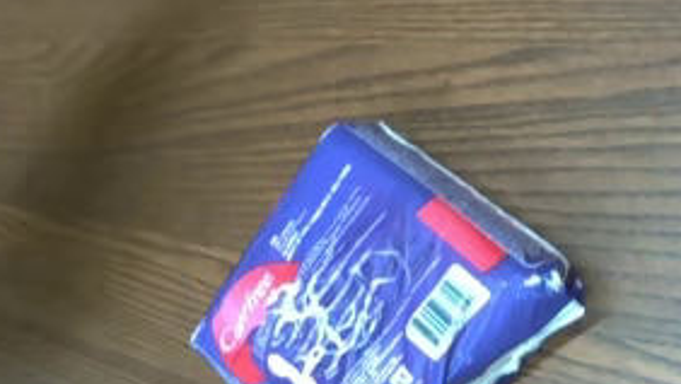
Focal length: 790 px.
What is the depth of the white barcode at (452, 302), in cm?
29.3
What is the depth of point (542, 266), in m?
0.281
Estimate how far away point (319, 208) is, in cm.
33.2
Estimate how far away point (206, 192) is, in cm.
45.0
